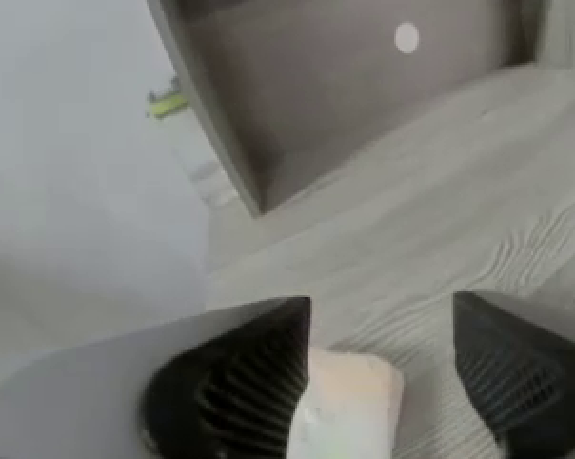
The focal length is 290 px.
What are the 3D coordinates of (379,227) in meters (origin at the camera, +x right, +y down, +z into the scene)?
(0.088, 0.000, 0.269)

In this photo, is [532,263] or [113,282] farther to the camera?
[113,282]

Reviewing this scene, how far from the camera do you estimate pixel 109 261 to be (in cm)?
49.8

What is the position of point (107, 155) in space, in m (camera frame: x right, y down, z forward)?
(-0.264, -0.094, 0.395)

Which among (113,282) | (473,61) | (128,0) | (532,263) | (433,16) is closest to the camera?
(532,263)

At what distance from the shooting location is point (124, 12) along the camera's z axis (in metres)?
0.28

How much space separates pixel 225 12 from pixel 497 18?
48.6 centimetres

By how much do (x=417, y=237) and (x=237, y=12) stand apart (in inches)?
13.20

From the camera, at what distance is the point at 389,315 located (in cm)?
21.0

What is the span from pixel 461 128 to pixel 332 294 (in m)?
0.28

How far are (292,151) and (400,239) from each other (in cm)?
24.2

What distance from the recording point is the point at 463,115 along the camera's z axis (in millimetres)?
336

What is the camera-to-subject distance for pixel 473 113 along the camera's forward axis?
330 mm

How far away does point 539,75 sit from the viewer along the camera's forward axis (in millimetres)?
328

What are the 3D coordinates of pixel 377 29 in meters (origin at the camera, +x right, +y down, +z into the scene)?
(0.121, -0.289, 0.335)

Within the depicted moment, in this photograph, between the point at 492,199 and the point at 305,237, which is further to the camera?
the point at 305,237

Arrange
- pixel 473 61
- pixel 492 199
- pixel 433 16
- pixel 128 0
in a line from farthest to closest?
pixel 473 61 → pixel 433 16 → pixel 128 0 → pixel 492 199

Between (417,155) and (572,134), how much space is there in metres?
0.20

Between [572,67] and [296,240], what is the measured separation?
1.905ft

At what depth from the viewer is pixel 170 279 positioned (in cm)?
54.9

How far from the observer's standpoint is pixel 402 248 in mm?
243

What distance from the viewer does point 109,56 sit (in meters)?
0.31

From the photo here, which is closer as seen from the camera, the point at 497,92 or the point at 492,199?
the point at 492,199
